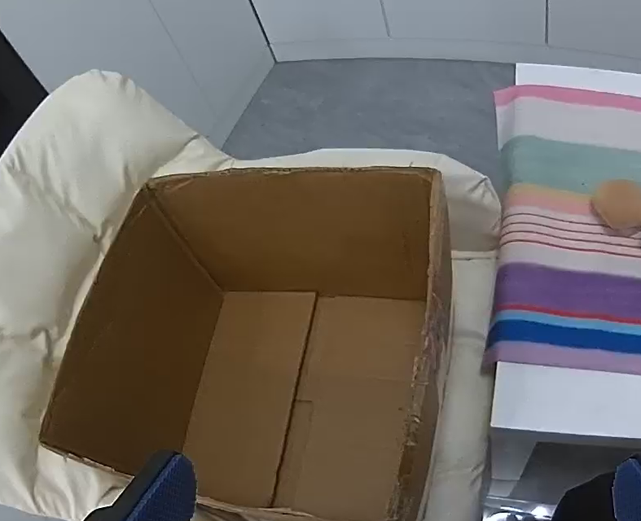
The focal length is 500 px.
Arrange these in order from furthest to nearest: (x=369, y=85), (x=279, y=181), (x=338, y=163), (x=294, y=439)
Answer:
1. (x=369, y=85)
2. (x=338, y=163)
3. (x=294, y=439)
4. (x=279, y=181)

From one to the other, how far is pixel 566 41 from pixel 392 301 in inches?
42.72

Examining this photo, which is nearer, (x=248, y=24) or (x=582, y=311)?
(x=582, y=311)

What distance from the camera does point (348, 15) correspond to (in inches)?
55.39

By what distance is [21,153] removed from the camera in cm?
50.4

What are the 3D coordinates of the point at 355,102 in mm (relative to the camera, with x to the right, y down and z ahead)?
(92, -467, 1426)

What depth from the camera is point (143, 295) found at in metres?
0.495

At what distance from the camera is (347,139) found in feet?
4.425

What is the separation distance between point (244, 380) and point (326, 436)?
0.407 feet

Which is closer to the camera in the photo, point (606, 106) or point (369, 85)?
point (606, 106)

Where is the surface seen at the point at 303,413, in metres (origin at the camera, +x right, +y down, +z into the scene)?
(-0.021, 0.165, 0.531)

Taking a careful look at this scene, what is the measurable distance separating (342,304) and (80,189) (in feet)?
1.140

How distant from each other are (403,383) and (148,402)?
10.87 inches

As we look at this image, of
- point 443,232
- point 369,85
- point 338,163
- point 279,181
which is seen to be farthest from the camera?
point 369,85

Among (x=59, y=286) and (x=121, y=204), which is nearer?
(x=59, y=286)

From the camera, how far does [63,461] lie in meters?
0.446

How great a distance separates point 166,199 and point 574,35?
3.978ft

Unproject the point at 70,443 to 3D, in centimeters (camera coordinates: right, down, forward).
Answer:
(-22.8, 15.2, 38.4)

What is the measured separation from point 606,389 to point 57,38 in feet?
3.726

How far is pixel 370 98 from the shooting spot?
1.413 metres

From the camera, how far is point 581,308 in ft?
1.509

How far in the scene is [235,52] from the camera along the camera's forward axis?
1467 millimetres

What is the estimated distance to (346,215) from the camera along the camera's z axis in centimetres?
46.2
